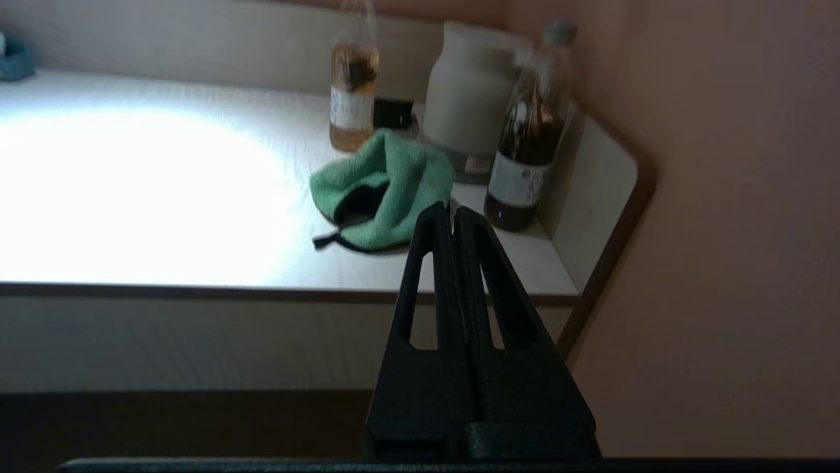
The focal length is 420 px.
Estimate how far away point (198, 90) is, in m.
0.733
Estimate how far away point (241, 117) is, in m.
0.671
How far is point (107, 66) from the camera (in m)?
0.725
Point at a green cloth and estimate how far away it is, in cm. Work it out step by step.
Pixel: (389, 181)
Opposite edges: (336, 224), (443, 153)
Size in pixels = sqrt((443 - 336)**2 + (224 - 153)**2) = 128 px
True size ~ 14.8 cm
Depth = focal length * true size / size in pixels = 420 * 14.8 / 128 = 48.6 cm
